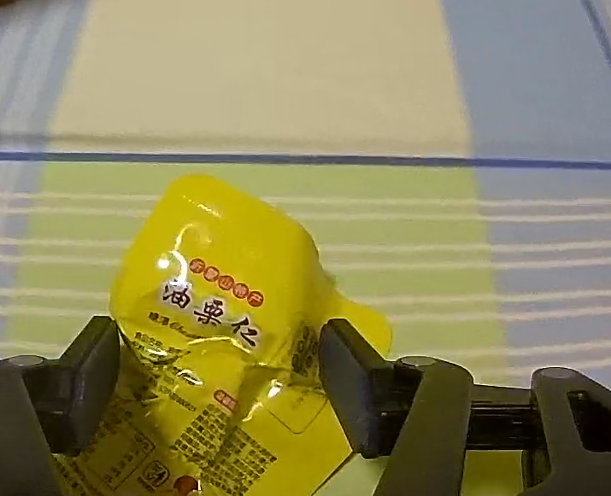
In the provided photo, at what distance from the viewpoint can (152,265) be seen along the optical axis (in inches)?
5.42

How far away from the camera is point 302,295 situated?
0.14m

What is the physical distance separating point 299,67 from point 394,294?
0.306 feet

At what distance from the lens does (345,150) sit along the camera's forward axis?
21.4 centimetres

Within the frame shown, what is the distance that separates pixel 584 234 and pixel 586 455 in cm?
15.0

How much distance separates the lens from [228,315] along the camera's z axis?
136 millimetres

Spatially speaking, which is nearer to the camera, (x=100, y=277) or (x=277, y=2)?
(x=100, y=277)

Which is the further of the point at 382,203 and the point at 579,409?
the point at 382,203

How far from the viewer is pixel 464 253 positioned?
0.20 metres

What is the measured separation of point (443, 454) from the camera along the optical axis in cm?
7.5

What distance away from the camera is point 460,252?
0.651 feet

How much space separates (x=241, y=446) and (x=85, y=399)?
0.137 ft

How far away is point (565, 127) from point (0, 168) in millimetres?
206

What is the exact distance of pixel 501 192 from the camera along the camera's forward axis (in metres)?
0.21

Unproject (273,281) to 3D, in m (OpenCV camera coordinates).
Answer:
(-0.007, 0.007, 0.139)

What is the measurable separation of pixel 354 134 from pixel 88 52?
0.11 meters

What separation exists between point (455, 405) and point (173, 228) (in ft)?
0.25

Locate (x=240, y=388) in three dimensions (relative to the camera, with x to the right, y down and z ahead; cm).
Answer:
(-1.3, 3.0, 13.4)

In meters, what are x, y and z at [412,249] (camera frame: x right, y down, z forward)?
(0.033, 0.001, 0.197)

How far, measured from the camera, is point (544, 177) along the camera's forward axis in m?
0.21

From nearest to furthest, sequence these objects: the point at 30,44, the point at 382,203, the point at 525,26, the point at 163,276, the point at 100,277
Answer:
the point at 163,276 → the point at 100,277 → the point at 382,203 → the point at 30,44 → the point at 525,26

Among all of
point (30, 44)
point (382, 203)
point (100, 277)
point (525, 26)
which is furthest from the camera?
point (525, 26)

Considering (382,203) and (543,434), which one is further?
(382,203)
